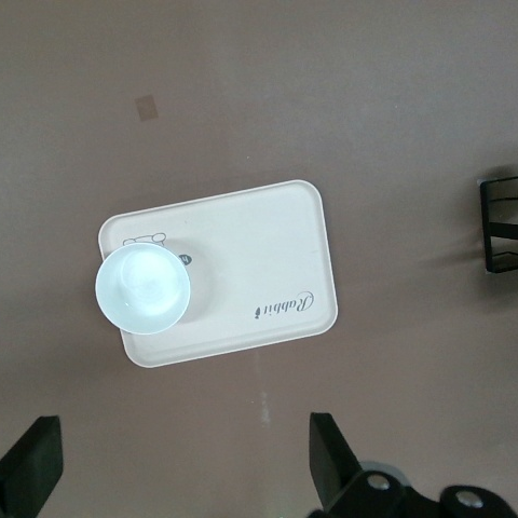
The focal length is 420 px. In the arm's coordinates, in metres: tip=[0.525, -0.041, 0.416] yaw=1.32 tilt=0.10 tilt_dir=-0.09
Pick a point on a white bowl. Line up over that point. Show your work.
White bowl: at (141, 281)
Spot straight below the gripper: (201, 251)
Gap right in the image ≈ -0.081 m
Gap up in the image ≈ -0.035 m
Image right, in the arm's axes = (cos(yaw), sin(yaw)) = (cos(1.32), sin(1.32)) = (0.248, 0.969)
Image up, in the arm's axes = (-sin(yaw), cos(yaw)) = (-0.969, 0.248)
Move = gap right × image right + gap up × image up = -0.081 × (0.248, 0.969) + (-0.035) × (-0.969, 0.248) = (0.014, -0.087) m
New position = tip + move = (0.525, -0.041) + (0.014, -0.087) = (0.539, -0.128) m
Length of the move = √(0.014² + (-0.087)²) = 0.088 m
Lined up to begin with (within 0.02 m)? 0.088 ≥ 0.02, so no
